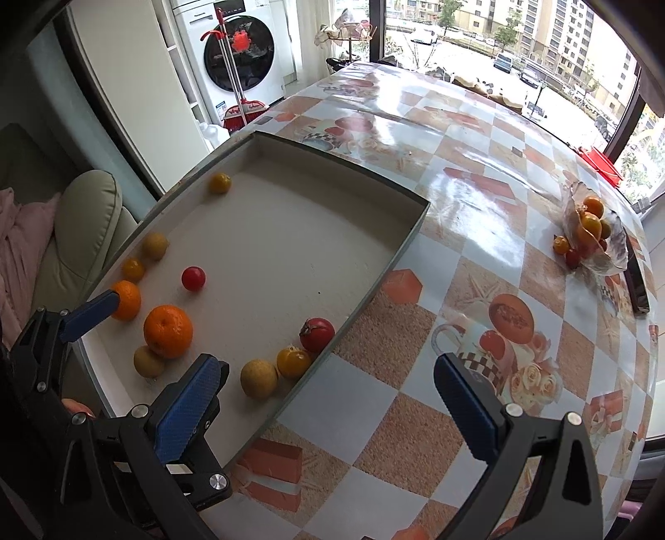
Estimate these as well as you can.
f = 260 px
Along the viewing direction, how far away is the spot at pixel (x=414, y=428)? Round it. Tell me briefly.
Maybe 15 centimeters.

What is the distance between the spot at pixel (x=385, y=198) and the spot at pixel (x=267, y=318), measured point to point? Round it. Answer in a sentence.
I'd say 14 centimeters.

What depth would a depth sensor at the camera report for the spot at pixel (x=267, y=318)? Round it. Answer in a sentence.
I'd say 19 centimeters.

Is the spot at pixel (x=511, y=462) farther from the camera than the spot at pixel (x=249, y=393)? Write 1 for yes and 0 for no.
0

